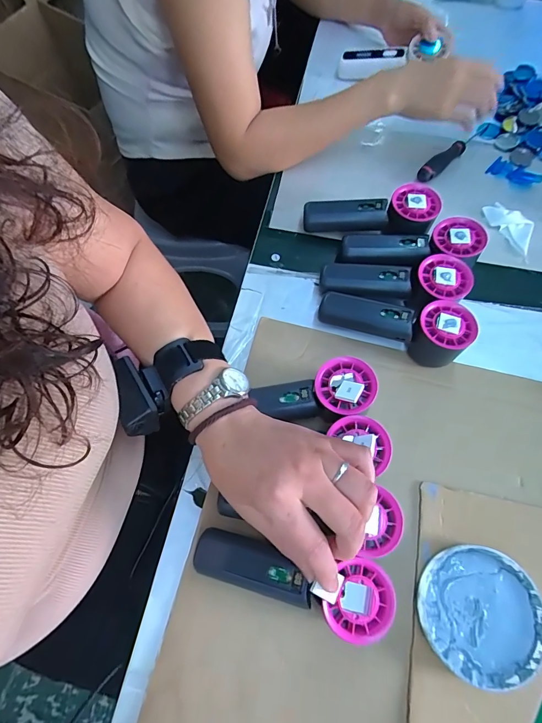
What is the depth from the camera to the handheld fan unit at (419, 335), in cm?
41.1
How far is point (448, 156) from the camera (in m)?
0.521
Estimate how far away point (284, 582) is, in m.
0.287
